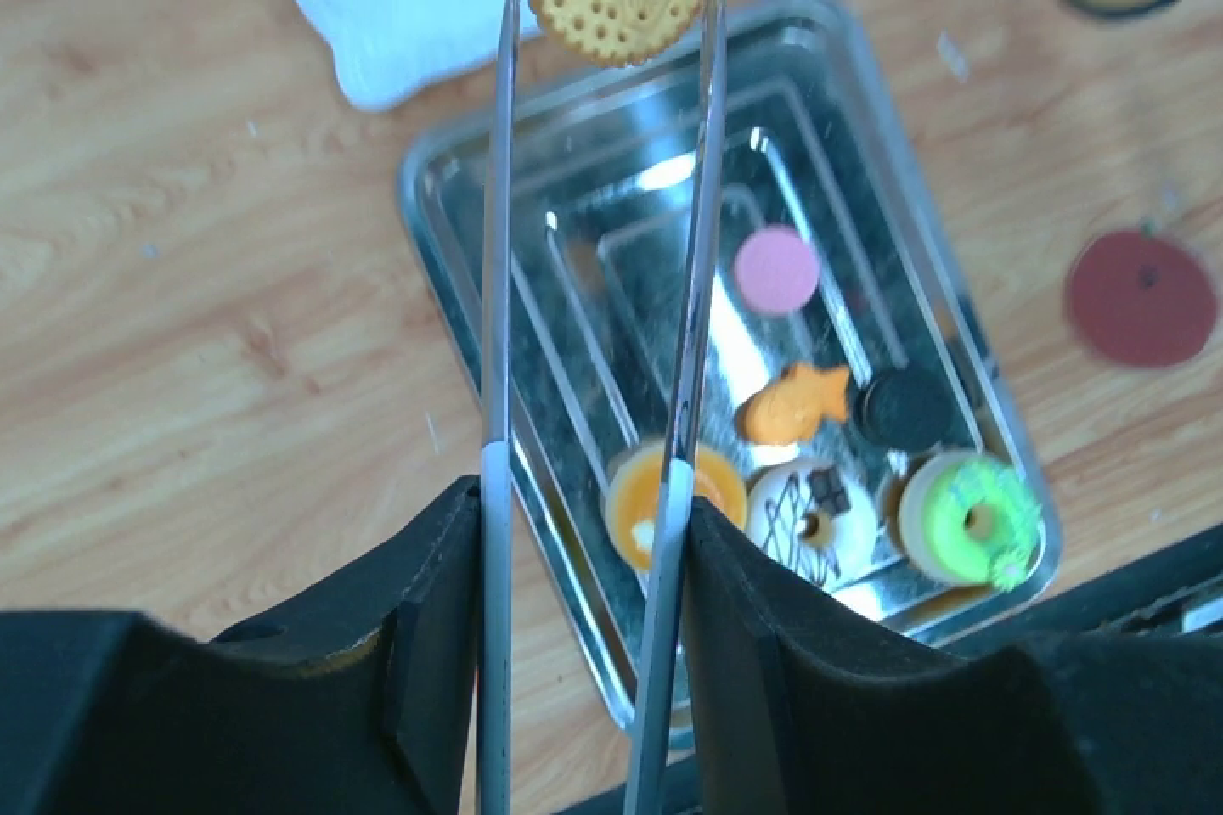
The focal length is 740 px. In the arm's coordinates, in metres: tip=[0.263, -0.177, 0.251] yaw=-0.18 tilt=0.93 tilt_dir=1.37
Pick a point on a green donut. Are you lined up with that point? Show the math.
Green donut: at (980, 508)
Spot straight below the gripper: (576, 473)
Gap right in the image ≈ 0.208 m
Gap up in the image ≈ -0.014 m
Image right, in the arm's axes = (cos(yaw), sin(yaw)) = (cos(-0.18), sin(-0.18)) = (0.984, -0.179)
Image up, in the arm's axes = (-sin(yaw), cos(yaw)) = (0.179, 0.984)
Move = gap right × image right + gap up × image up = 0.208 × (0.984, -0.179) + (-0.014) × (0.179, 0.984) = (0.202, -0.051) m
New position = tip + move = (0.263, -0.177) + (0.202, -0.051) = (0.465, -0.228) m
Distance to move = √(0.202² + (-0.051)²) = 0.208 m
Lined up (within 0.02 m)? 0.208 ≥ 0.02, so no
